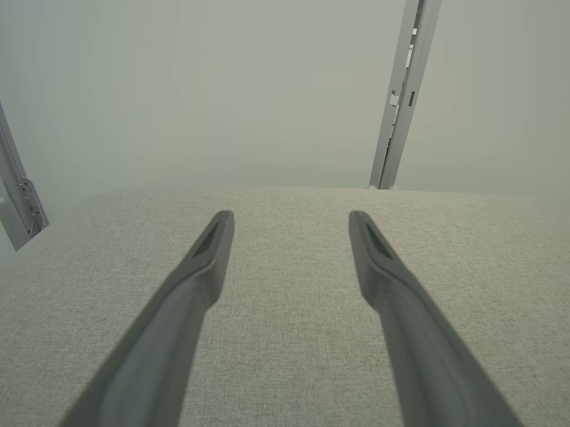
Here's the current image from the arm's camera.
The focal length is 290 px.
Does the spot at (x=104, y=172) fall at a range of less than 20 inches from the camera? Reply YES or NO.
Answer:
NO
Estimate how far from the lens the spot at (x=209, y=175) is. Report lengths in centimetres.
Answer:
About 80.2 centimetres.
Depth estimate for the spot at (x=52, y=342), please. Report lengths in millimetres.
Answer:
Its depth is about 233 millimetres.
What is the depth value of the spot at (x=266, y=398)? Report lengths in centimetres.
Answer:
20.8 centimetres or so.
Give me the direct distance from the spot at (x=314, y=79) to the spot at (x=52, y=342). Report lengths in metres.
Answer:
I get 0.678 metres.
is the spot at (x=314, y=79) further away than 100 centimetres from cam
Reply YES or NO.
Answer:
NO
